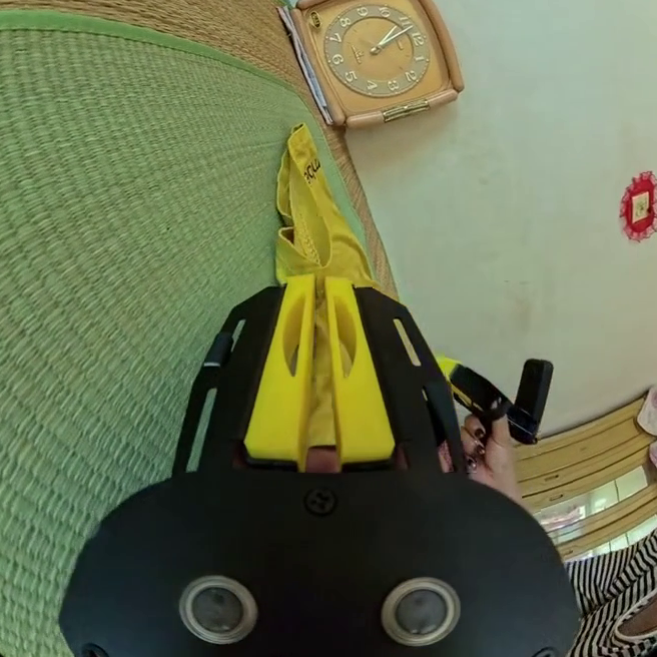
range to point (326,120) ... 57.2 centimetres
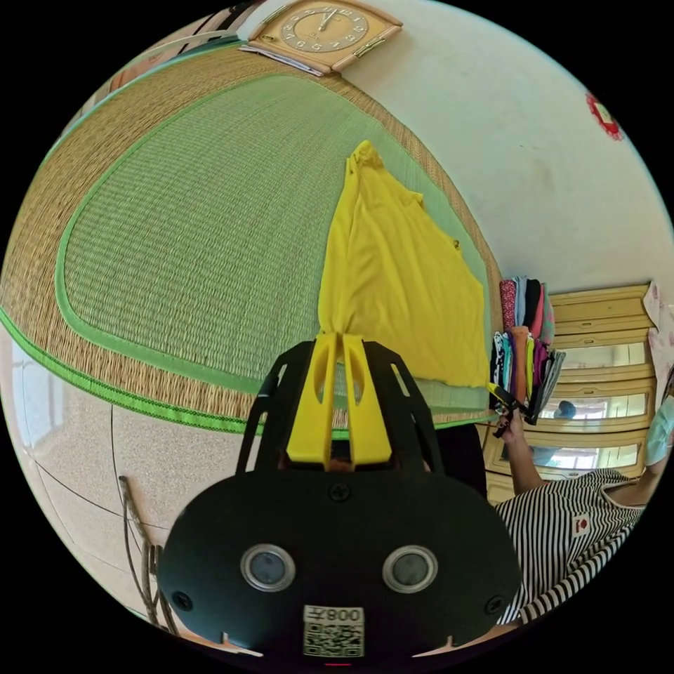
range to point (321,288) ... 23.1 centimetres
